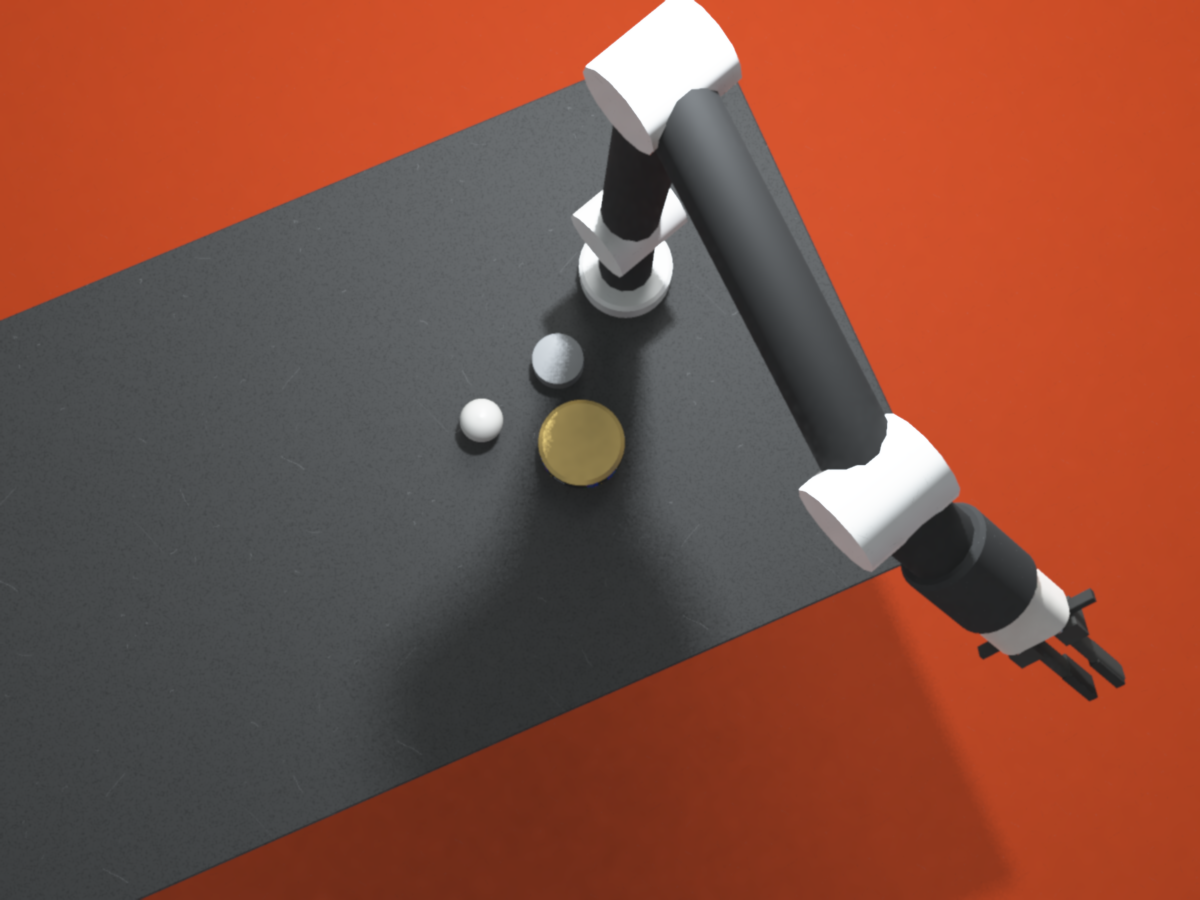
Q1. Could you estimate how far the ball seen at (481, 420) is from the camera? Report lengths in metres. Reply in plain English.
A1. The camera sees the ball seen at (481, 420) at a depth of 1.53 m.

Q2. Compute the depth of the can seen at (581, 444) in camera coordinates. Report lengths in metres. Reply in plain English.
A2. The can seen at (581, 444) sits 1.53 m from the camera.

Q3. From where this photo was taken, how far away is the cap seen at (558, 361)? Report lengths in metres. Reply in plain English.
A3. The camera sees the cap seen at (558, 361) at a depth of 1.55 m.

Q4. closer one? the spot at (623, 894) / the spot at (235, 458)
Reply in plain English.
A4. In this photo, of the spot at (623, 894) and the spot at (235, 458), the one closer to the camera is the spot at (235, 458).

